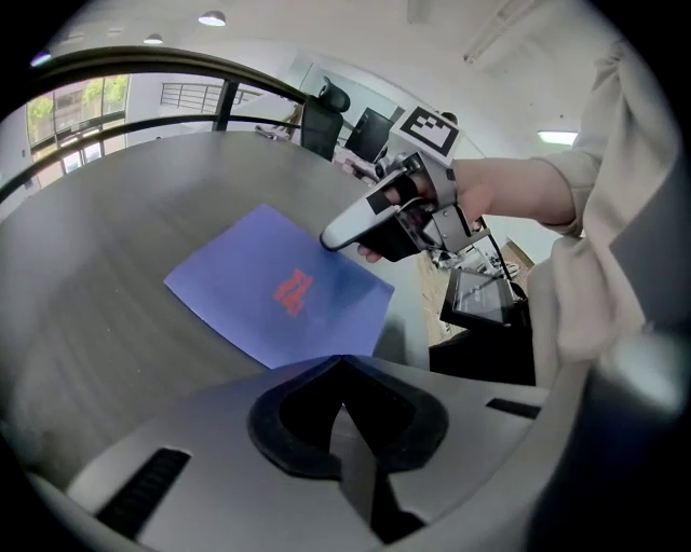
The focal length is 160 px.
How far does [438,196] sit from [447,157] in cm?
3.7

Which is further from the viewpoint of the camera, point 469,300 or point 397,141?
point 469,300

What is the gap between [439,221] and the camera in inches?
5.76

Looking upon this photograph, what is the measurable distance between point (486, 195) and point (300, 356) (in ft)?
0.830

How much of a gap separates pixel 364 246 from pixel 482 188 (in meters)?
0.150

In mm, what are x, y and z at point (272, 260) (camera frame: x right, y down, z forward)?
(-83, -16, 173)

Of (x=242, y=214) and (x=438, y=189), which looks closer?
(x=438, y=189)

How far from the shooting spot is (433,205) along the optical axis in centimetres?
14.7

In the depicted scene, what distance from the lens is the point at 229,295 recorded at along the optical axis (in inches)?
5.32

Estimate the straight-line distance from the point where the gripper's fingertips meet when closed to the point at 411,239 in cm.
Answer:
14.3

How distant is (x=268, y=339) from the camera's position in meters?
0.135

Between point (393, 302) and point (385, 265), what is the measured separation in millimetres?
91

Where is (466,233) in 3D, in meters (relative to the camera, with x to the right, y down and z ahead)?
(0.126, -0.044, 0.147)

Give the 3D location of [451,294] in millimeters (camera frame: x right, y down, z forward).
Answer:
(149, 29, 209)

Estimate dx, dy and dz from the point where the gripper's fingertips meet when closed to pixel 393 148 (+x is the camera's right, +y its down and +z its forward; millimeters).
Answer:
(41, -188, 34)

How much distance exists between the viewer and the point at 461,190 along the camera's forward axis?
13.8 cm

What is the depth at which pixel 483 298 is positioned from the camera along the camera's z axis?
0.191 m

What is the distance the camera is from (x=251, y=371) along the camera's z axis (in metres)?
0.120

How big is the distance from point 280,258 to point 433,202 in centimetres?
17.5

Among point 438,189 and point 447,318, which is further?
point 447,318

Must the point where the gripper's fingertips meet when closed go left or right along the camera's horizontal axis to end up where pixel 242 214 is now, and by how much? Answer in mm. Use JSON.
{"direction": "left", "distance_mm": 163}

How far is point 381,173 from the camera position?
179mm

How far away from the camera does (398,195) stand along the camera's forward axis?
14.6 cm

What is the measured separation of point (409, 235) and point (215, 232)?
0.239 meters
